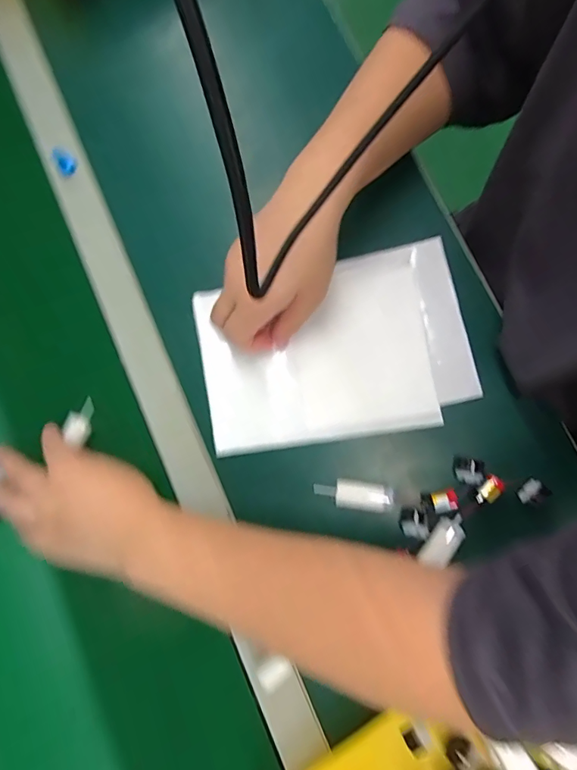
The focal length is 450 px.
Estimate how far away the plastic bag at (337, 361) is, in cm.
41.1
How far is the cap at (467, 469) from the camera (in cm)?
37.5
